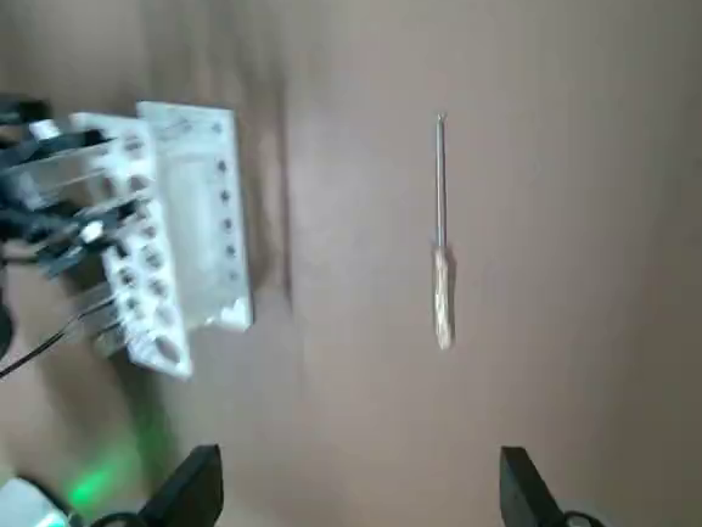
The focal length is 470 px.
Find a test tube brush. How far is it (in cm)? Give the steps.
Location: (441, 244)
Edges: (443, 113), (443, 349)
Size in the image = 349 - 113 = 236 px
True size ≈ 19.8 cm
Depth = focal length · true size / size in the image = 470 · 19.8 / 236 = 39.4 cm
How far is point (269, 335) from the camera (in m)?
0.496
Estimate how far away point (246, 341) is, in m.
0.512
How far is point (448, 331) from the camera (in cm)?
41.3
